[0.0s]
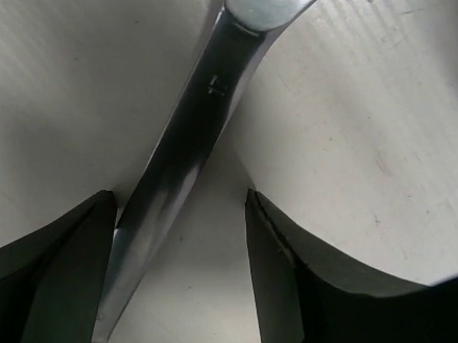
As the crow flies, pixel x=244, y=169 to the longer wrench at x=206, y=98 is 0.032 m.
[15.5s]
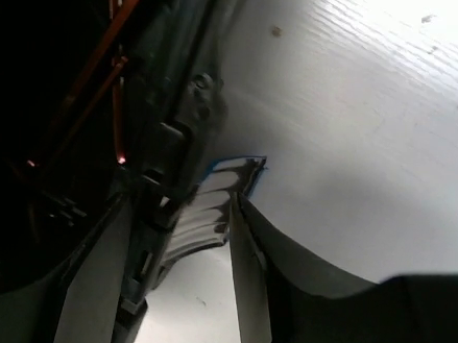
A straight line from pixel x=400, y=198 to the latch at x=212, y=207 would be 0.102 m long.
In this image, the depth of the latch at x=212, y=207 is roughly 0.226 m.
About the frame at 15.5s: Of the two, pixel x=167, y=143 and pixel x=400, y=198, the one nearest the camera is pixel x=167, y=143.
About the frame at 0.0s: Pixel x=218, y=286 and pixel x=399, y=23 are 0.118 m apart.
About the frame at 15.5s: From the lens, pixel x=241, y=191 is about 0.242 m away.
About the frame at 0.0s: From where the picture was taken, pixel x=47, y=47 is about 0.117 m away.
